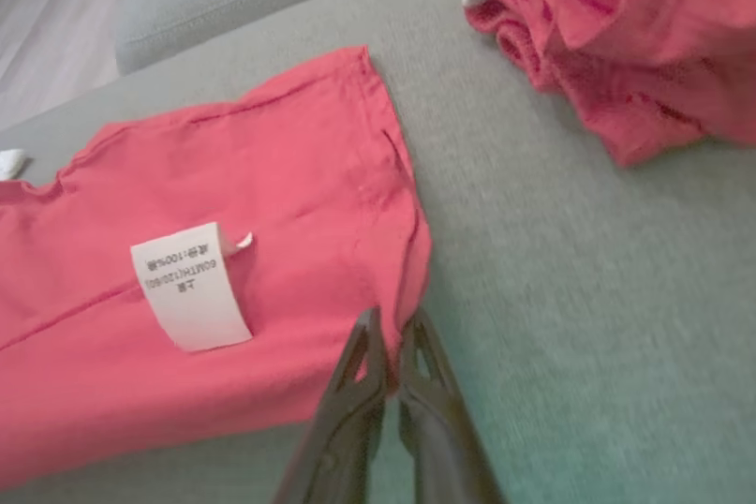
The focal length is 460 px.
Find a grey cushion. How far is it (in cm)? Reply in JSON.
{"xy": [708, 308], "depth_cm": 14.7}
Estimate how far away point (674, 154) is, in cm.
17.5
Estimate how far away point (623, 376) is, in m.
0.144
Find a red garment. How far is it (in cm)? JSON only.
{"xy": [37, 380], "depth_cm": 15.8}
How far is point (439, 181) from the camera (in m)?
0.197
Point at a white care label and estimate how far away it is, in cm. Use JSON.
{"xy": [180, 259], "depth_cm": 12.1}
